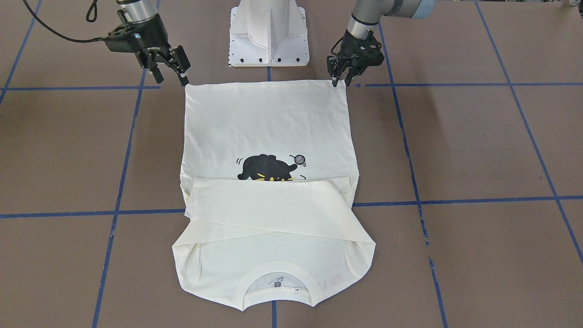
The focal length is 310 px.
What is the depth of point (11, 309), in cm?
70.9
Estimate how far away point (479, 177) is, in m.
0.894
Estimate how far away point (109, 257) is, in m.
0.765
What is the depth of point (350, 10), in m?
1.152
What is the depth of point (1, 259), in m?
0.753
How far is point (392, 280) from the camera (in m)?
0.771
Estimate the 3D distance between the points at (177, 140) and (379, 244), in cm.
62.7
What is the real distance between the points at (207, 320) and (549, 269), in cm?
85.6
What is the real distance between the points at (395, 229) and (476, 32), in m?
0.825
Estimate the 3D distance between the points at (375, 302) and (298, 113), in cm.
56.1
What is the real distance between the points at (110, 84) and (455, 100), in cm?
108.6
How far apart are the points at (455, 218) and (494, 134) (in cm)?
32.6
